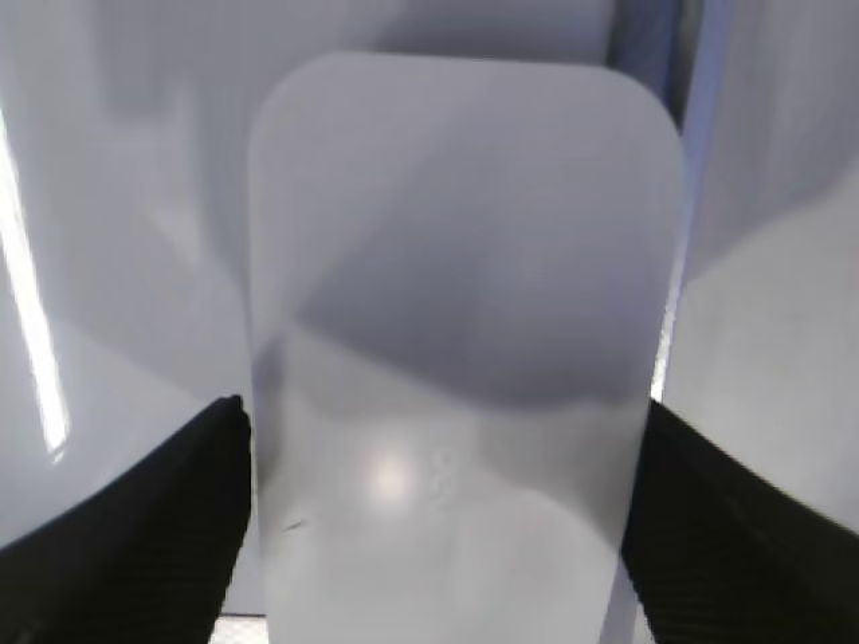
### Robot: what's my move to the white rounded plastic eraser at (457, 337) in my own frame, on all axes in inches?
0.2 in to the right, 1.1 in up, 0.5 in back.

